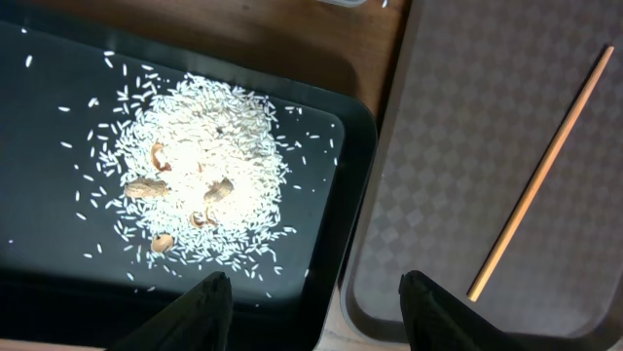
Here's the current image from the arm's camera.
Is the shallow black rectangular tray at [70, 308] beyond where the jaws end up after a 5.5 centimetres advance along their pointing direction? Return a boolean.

True

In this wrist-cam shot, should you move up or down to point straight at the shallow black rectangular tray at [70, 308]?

down

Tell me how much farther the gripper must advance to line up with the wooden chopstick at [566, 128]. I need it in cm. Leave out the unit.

19

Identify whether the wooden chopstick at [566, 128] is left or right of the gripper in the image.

right

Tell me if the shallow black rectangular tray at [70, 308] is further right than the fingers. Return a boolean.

False

